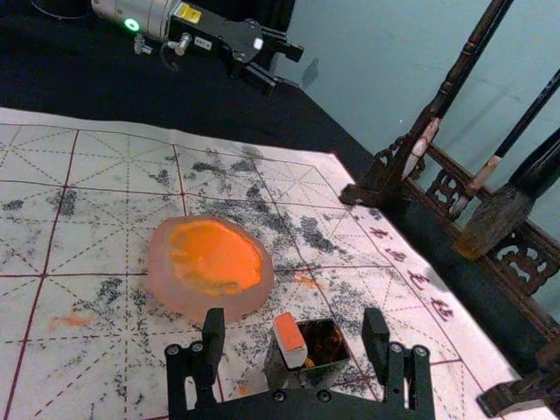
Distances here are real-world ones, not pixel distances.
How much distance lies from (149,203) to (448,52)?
1.516 feet

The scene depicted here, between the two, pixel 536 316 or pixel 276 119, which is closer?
pixel 536 316

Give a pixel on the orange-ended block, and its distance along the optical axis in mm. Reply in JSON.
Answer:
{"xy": [290, 333], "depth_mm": 154}

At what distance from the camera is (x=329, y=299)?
0.28 metres

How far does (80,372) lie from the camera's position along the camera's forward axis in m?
0.18

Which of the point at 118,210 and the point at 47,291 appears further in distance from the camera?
the point at 118,210

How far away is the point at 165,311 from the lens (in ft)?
0.74

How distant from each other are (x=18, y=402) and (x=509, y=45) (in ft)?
1.84

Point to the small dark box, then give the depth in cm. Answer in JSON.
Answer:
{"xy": [309, 378], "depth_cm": 18.5}

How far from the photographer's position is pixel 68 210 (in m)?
0.27

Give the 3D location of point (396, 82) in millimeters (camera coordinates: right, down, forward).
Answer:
(201, -215, 579)

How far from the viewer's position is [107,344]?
0.641ft

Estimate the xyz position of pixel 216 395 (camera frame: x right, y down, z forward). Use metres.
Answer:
(-0.034, 0.104, 0.192)

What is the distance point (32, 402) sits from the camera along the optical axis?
0.16 meters

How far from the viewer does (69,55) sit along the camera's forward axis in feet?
1.73

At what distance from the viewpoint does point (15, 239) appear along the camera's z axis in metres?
0.23

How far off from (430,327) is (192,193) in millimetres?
247

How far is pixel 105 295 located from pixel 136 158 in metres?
0.18

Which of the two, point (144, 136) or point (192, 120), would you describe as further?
point (192, 120)
